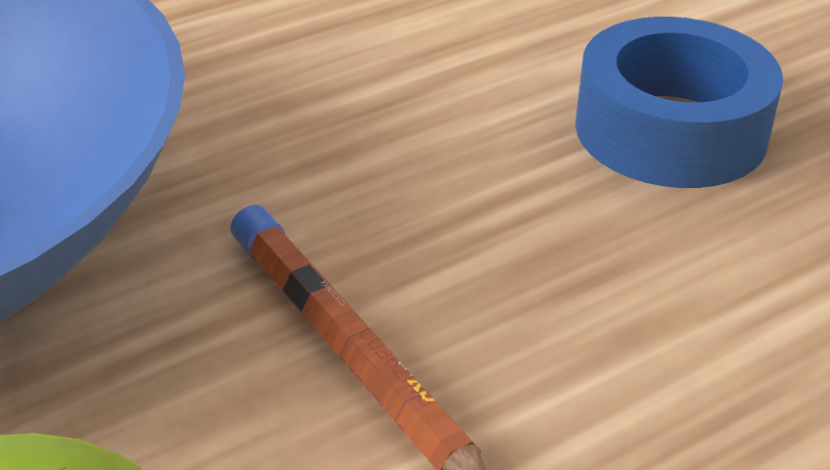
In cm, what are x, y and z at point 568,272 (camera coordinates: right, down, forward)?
(3.4, 0.8, 28.6)

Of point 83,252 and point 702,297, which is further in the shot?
point 702,297

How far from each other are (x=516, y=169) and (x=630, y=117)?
0.031 m

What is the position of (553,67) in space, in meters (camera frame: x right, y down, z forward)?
(0.038, -0.045, 0.352)

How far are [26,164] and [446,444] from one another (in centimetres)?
13.1

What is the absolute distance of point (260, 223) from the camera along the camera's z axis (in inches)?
11.12

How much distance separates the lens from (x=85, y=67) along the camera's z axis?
0.306m

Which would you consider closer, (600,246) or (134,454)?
(134,454)

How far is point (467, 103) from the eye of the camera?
338mm

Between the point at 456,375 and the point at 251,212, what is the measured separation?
6.0 centimetres

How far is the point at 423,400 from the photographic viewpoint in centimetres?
24.3

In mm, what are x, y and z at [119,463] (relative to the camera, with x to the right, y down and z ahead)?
(-40, 31, 178)

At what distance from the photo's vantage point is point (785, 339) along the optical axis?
0.271m

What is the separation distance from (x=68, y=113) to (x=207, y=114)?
0.039m

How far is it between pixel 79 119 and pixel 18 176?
0.020 metres

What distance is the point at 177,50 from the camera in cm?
27.8

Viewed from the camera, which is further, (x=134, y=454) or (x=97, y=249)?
(x=97, y=249)

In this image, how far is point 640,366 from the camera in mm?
264

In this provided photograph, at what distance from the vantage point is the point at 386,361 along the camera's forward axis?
25.1 cm

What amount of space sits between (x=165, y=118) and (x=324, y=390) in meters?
0.062

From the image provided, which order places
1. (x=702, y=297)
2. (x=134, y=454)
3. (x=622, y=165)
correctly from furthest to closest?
(x=622, y=165), (x=702, y=297), (x=134, y=454)

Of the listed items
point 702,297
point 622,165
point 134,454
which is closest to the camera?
point 134,454

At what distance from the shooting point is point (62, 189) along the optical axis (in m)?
0.294
